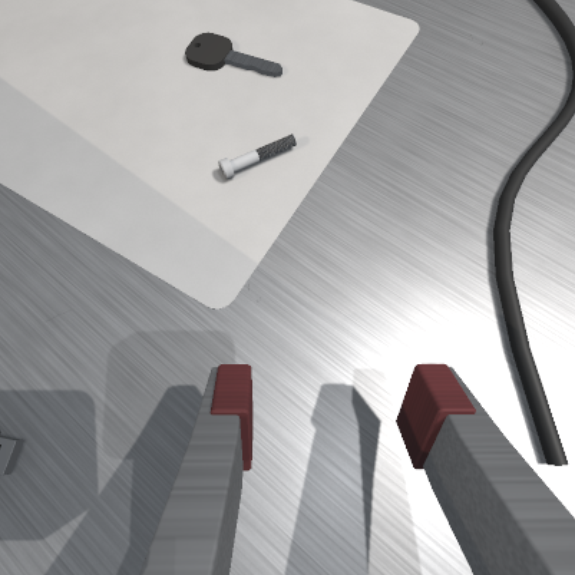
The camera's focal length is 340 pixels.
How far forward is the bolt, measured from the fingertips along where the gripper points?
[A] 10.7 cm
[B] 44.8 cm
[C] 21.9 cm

[A]

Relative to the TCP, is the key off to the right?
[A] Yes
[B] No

[B]

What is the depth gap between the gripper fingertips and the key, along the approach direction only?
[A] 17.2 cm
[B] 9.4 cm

[A]

